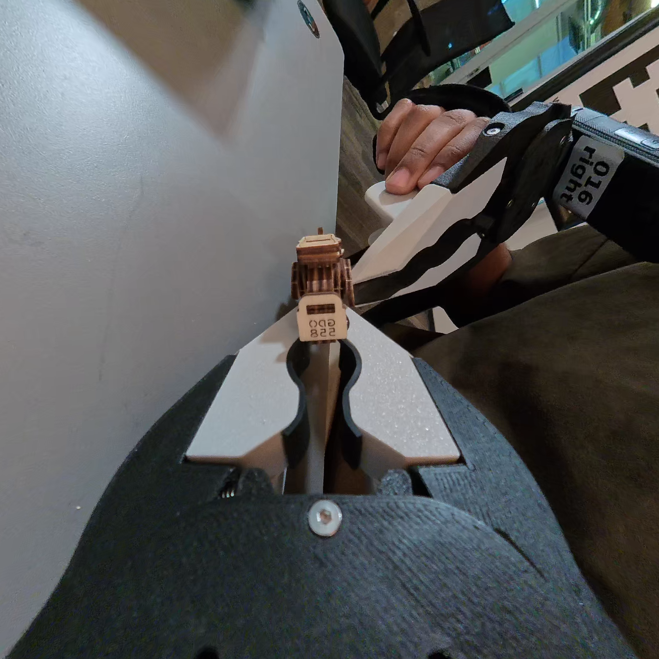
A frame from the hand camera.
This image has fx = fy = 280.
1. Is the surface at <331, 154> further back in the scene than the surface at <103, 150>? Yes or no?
yes
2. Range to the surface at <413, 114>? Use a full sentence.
From where the picture was taken, the surface at <413, 114> is about 18.5 centimeters away.
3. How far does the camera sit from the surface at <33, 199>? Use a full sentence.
The surface at <33, 199> appears at a camera distance of 8.7 centimeters.
